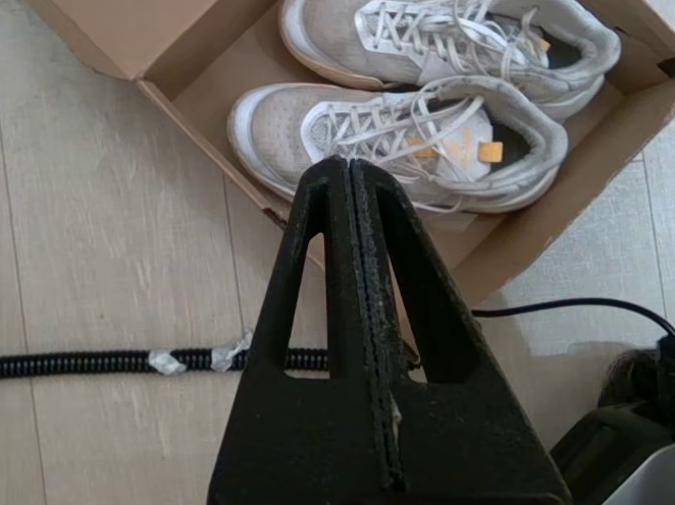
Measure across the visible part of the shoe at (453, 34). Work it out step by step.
Real size ≈ 28.6 cm
Edge pixels: (283, 7), (616, 61)
Apparent size = √((616 − 283)² + (61 − 7)²) = 337 px
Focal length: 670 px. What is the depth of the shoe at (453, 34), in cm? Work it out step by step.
Distance from the camera = focal length × real size / apparent size = 670 × 28.6 / 337 = 56.9 cm
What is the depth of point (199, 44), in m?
0.566
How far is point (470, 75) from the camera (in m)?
0.559
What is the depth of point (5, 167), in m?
0.621
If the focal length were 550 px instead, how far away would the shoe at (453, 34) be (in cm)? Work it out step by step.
Distance from the camera = focal length × real size / apparent size = 550 × 28.6 / 337 = 46.7 cm
